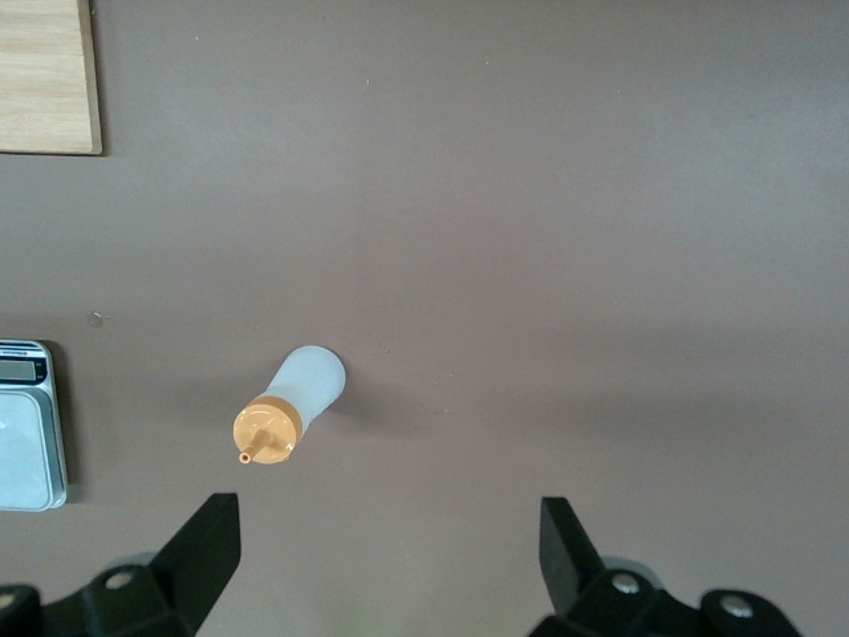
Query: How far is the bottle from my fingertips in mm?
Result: 335 millimetres
